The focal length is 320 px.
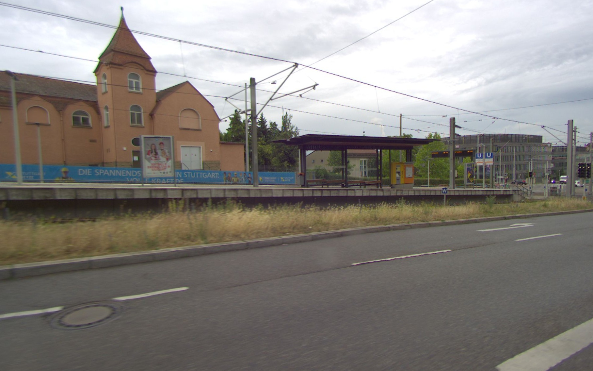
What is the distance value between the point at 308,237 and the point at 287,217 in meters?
1.12

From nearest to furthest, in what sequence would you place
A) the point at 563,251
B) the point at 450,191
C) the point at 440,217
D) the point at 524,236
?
the point at 563,251 < the point at 524,236 < the point at 440,217 < the point at 450,191

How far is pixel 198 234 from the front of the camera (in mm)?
7526

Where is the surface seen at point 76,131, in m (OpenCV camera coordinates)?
(-25.27, -5.99, 37.21)

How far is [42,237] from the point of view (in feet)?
19.5

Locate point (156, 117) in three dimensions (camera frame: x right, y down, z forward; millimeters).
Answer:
(-16960, -7881, 39133)

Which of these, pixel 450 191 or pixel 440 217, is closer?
pixel 440 217

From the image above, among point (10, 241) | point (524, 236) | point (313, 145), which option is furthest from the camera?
point (313, 145)

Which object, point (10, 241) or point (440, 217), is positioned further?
point (440, 217)

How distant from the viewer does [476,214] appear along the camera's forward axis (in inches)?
543

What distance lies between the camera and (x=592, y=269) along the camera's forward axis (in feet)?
18.6

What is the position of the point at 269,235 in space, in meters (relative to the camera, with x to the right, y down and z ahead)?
(-0.67, 1.21, 8.14)

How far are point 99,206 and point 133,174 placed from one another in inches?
828

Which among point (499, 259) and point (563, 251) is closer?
point (499, 259)

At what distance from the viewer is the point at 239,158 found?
49.1 m

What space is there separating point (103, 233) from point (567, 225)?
14.7m

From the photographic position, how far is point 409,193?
22.5 meters

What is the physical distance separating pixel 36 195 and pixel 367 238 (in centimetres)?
1081

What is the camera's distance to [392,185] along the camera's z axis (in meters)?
23.5

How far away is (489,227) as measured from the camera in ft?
34.9

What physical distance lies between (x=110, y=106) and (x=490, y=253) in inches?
1563

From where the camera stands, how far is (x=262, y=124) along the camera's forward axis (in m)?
71.5

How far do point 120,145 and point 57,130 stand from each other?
6586mm
